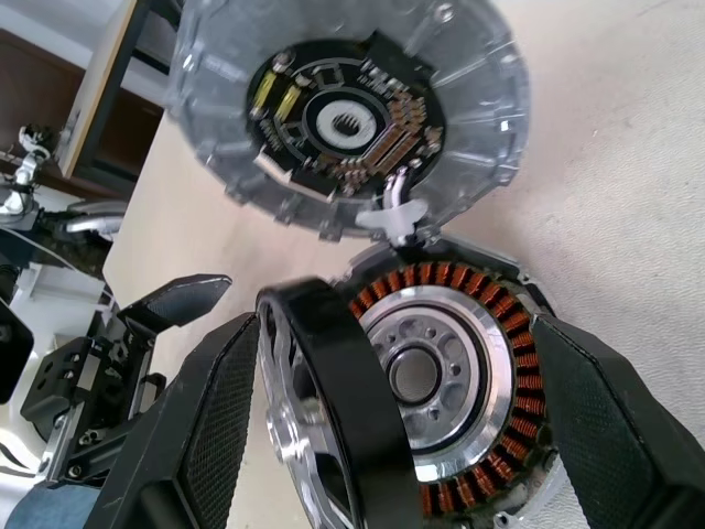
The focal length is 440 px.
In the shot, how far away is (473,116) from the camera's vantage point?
115mm

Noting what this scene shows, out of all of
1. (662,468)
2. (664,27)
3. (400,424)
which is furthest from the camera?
(664,27)

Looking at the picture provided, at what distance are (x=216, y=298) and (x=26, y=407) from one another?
0.305 ft

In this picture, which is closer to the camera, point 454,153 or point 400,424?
point 400,424

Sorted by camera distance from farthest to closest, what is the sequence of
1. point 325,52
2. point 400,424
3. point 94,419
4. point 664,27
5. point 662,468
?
point 94,419 > point 664,27 > point 325,52 > point 400,424 > point 662,468

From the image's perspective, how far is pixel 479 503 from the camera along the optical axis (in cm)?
11.2

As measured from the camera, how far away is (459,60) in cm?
10.4

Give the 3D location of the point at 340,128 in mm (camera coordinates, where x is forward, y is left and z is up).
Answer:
(124, 2, 36)

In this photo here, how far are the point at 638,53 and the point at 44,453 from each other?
0.27 m

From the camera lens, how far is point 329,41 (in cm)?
10.4

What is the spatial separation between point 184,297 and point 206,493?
0.559 feet

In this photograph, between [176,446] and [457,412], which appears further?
[457,412]

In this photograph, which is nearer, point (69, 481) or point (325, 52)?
point (325, 52)

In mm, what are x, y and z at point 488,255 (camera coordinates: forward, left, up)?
(140, -45, 1)

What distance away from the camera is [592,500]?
0.08 metres

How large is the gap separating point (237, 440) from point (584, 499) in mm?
65

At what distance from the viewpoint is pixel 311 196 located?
0.445 feet

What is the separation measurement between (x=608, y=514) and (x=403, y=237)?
85 millimetres

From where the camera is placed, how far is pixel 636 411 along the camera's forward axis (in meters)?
0.07

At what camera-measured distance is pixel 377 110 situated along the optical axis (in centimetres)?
11.9

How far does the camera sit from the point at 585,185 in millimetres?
141

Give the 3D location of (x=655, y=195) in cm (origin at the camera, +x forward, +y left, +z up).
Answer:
(12.7, -9.0, 1.8)

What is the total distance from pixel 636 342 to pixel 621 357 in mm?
53
